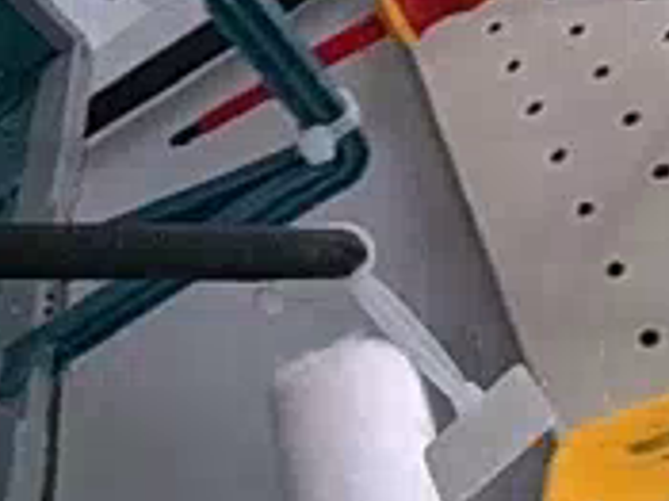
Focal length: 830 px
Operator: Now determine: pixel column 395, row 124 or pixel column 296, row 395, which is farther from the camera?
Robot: pixel column 395, row 124
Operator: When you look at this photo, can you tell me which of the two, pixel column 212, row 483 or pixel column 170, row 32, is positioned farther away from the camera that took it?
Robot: pixel column 170, row 32
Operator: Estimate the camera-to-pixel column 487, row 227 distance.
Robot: 0.331 metres
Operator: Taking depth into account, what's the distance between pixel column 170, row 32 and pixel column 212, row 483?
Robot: 0.313 metres
